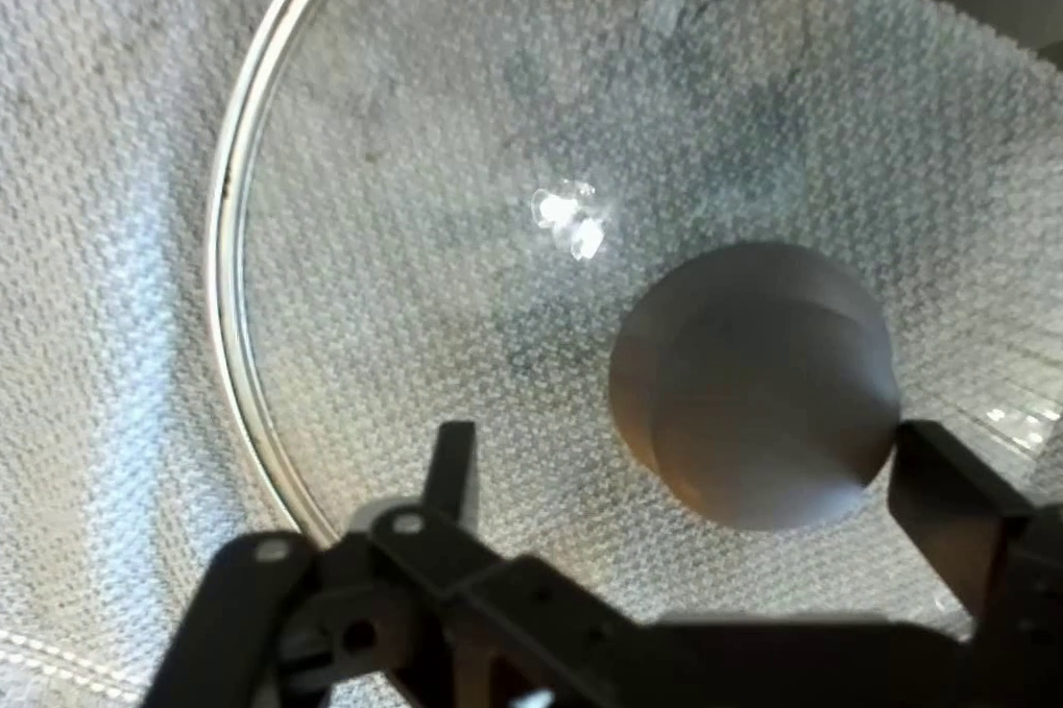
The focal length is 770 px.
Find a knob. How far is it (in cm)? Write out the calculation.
Location: (753, 392)
Edges: (727, 246), (778, 529)
Apparent size = √((778 − 727)² + (529 − 246)²) = 288 px
Actual size ≈ 6.1 cm
Depth = focal length × actual size ÷ apparent size = 770 × 6.1 ÷ 288 = 16.3 cm
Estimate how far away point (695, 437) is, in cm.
15.4
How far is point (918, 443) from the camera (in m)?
0.150
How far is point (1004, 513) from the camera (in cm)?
12.5
